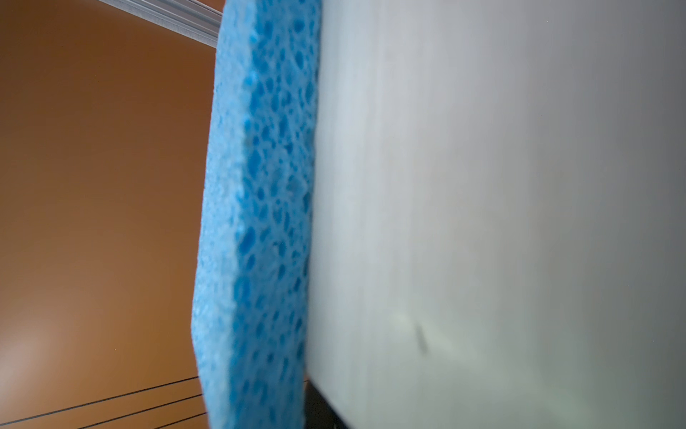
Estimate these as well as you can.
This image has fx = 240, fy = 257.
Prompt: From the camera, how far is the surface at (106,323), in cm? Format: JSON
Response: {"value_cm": 39.8}

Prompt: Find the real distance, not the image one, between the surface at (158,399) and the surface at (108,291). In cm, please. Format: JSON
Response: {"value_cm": 21.2}

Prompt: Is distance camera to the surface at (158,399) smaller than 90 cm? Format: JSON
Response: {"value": true}

